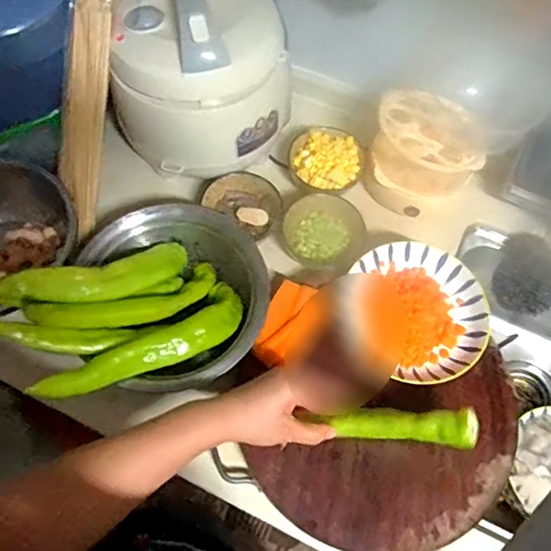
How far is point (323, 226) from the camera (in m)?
0.69
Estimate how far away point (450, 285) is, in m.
0.61
